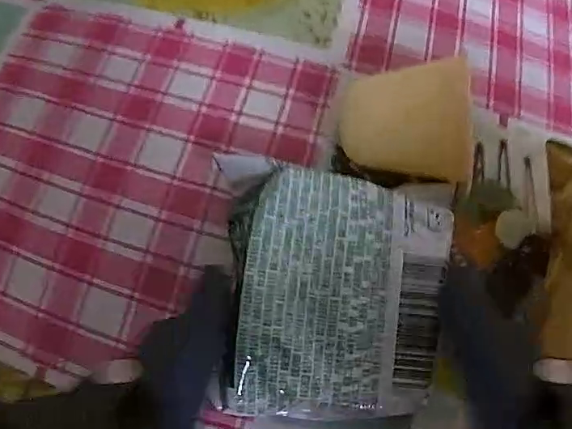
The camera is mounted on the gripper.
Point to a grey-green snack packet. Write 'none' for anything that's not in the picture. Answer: [335, 299]
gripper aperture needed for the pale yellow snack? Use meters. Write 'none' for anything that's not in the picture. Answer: Roughly 0.037 meters
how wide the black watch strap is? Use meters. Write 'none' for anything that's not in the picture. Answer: none
